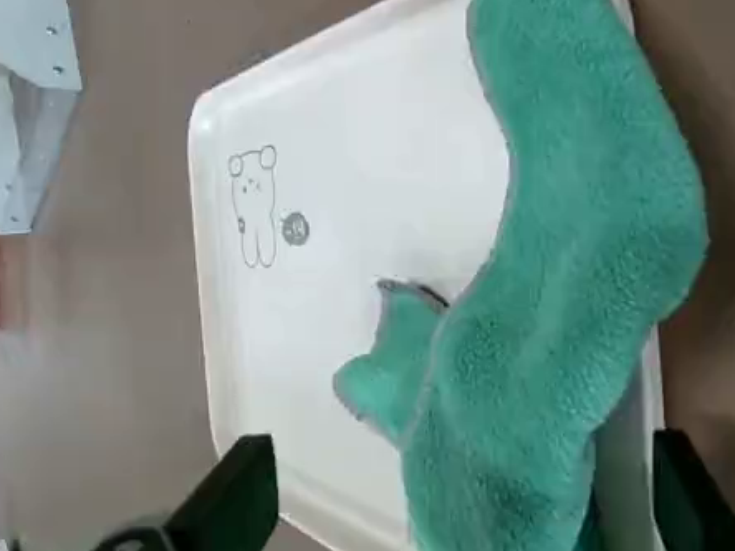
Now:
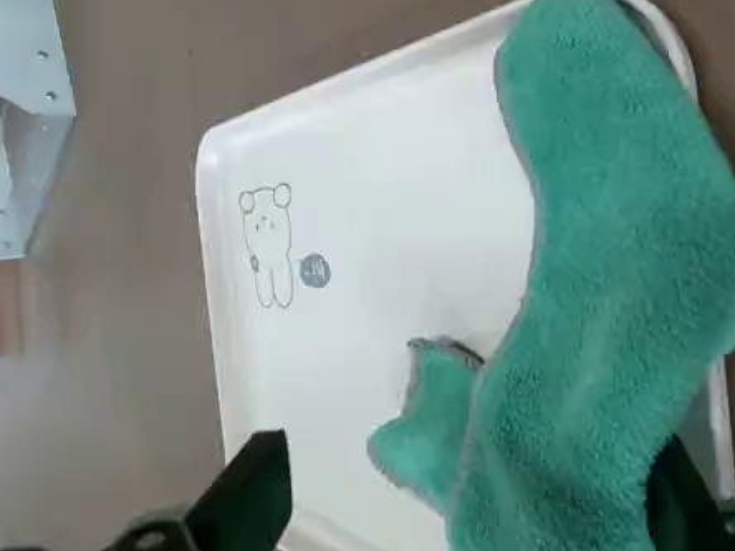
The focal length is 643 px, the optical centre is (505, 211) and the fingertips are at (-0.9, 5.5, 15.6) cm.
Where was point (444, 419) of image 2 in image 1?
[407, 358]
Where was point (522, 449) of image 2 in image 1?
[474, 389]
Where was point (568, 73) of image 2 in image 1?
[529, 28]
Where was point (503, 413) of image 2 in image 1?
[460, 355]
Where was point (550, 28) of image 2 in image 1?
out of view
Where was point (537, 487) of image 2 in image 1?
[485, 425]
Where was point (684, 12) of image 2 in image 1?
out of view
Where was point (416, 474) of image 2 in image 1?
[377, 409]
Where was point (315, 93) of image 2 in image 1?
[301, 52]
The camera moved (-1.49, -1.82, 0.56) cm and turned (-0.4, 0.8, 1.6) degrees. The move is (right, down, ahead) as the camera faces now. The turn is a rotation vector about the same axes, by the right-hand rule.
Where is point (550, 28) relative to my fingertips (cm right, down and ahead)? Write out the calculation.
Match in image 1: out of view, so can't triangulate
Depth ~ 15.9 cm
Right of the camera = (x - centre x) * depth / focal length = (550 - 505) * 15.9 / 643 = 1.1 cm
Down from the camera = (y - centre y) * depth / focal length = (28 - 211) * 15.9 / 643 = -4.5 cm
Offset = (right, down, depth) - fingertips = (1.1, -4.5, 15.9) - (-0.9, 5.5, 15.6) = (2.0, -10.0, 0.3) cm
Would closing now pinch that exact spot? no
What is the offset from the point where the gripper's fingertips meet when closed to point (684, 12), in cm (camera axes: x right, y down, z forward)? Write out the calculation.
Match in image 1: out of view, so can't triangulate
Depth ~ 16.1 cm
Right of the camera = (x - centre x) * depth / focal length = (684 - 505) * 16.1 / 643 = 4.5 cm
Down from the camera = (y - centre y) * depth / focal length = (12 - 211) * 16.1 / 643 = -5.0 cm
Offset = (right, down, depth) - fingertips = (4.5, -5.0, 16.1) - (-0.9, 5.5, 15.6) = (5.4, -10.5, 0.5) cm
Would closing now pinch that exact spot? no
